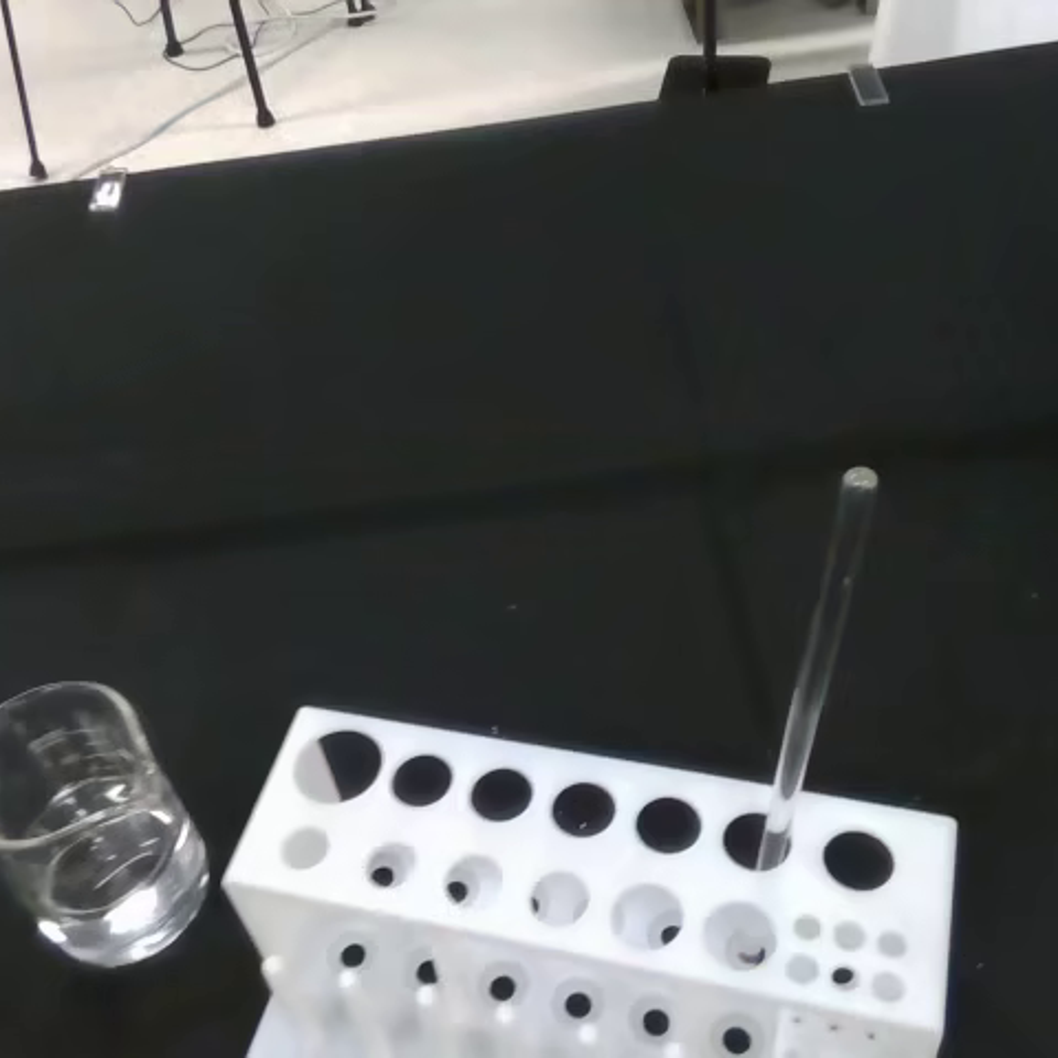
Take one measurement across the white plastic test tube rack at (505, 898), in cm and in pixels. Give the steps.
True size: about 23.0 cm
Edge pixels: (225, 882), (951, 882)
Size in the image = 951 - 225 = 726 px
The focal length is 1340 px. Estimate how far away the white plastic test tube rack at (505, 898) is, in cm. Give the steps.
Depth = focal length * true size / size in the image = 1340 * 23.0 / 726 = 42.5 cm
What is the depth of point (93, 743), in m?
0.508
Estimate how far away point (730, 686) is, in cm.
57.8
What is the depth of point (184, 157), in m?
2.275
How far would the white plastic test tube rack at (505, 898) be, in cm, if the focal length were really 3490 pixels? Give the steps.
Depth = focal length * true size / size in the image = 3490 * 23.0 / 726 = 110.6 cm
